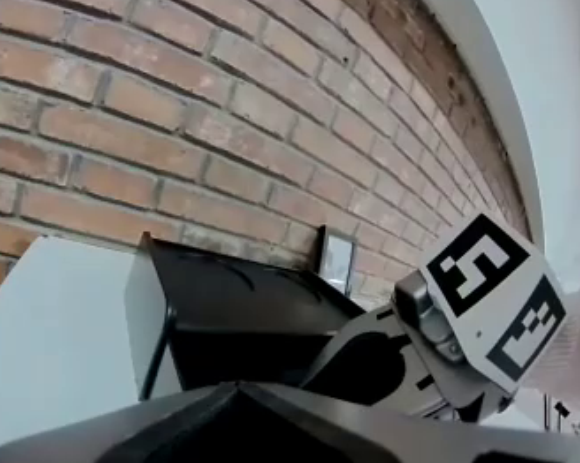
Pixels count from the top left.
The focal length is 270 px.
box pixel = (x=230, y=318)
